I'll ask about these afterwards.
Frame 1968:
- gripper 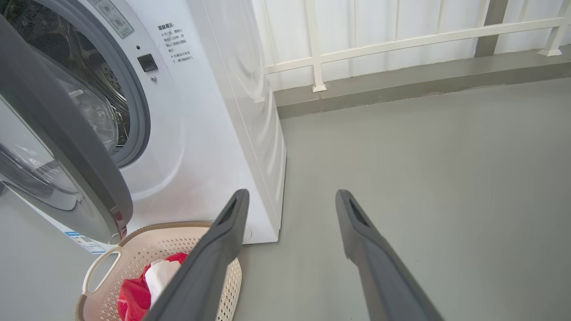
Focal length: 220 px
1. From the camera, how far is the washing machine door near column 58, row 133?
19.7 cm
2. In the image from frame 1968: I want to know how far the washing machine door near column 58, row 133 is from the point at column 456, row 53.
177.2 cm
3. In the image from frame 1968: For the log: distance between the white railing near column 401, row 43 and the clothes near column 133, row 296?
149.5 cm
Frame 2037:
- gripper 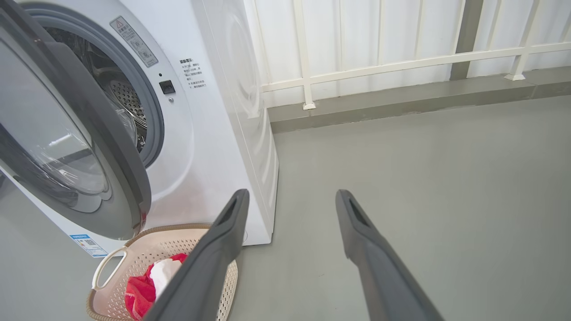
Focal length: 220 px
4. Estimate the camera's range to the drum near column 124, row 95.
44.5 cm
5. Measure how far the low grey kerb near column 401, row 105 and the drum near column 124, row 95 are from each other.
132.8 cm
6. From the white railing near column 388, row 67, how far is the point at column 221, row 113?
120.7 cm
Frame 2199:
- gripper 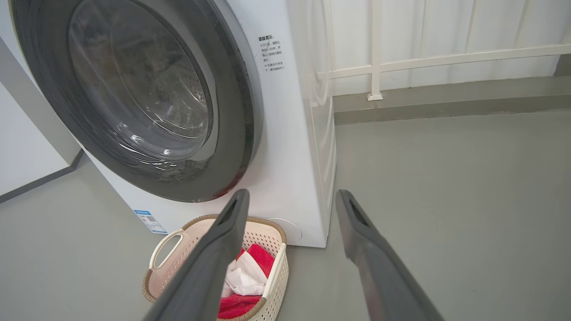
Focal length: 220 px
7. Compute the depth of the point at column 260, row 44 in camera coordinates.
32.8 cm
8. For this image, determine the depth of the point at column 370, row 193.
78.2 cm
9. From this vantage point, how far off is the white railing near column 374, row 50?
112.4 cm
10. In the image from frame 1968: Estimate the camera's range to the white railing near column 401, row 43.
111.2 cm
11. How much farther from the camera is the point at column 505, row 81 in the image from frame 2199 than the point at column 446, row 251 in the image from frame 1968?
62.1 cm
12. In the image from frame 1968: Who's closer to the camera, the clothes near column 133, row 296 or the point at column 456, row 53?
the clothes near column 133, row 296
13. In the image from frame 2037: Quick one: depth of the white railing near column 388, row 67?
124.1 cm
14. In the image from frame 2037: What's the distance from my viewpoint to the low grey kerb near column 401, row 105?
126.2 cm
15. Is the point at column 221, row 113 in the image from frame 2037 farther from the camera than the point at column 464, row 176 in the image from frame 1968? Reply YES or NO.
NO
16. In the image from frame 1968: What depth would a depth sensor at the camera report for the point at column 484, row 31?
102.1 cm
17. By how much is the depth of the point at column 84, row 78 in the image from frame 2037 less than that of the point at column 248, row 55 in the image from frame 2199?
8.3 cm
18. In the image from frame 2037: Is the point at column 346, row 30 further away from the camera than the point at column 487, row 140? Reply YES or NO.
YES
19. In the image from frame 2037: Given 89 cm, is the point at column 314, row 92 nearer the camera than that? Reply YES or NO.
NO
